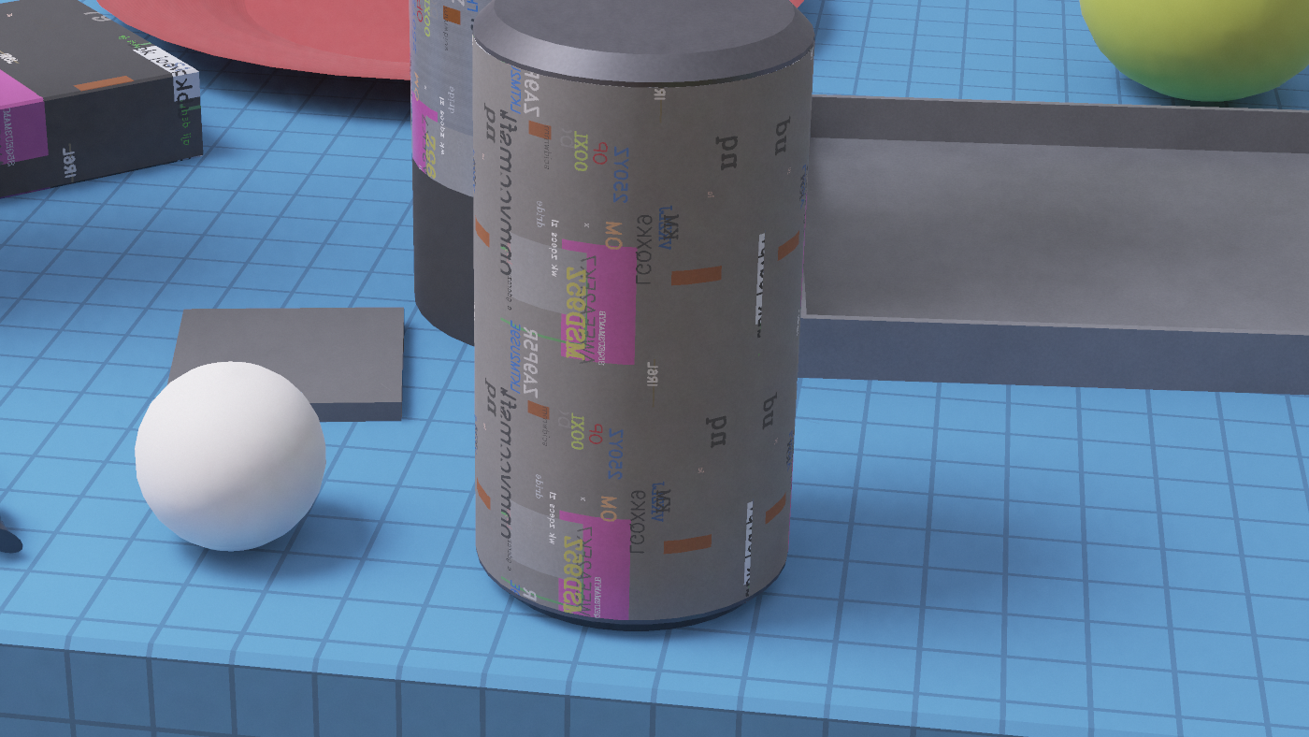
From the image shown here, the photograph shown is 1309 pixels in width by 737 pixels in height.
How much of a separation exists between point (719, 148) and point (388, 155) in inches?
11.96

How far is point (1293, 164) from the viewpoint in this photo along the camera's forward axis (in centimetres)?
77.4

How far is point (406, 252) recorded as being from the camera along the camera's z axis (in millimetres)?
704

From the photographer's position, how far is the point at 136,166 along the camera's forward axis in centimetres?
75.4

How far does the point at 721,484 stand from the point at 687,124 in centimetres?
7.7

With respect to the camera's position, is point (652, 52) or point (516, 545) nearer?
point (652, 52)

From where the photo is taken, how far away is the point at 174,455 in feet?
1.75

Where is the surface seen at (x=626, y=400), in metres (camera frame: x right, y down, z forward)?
(-0.005, 0.006, 0.501)

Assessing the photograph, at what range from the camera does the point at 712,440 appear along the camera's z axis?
1.669 feet

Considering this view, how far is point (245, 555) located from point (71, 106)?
229 millimetres

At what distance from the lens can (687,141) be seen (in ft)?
1.57

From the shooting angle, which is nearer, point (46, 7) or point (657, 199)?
point (657, 199)

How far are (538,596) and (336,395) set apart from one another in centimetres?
10.8

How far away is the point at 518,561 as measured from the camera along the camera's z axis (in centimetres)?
52.6

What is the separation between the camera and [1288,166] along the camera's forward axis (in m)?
0.77

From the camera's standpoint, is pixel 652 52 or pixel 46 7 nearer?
pixel 652 52

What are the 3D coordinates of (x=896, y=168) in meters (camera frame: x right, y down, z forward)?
(0.071, -0.058, 0.763)
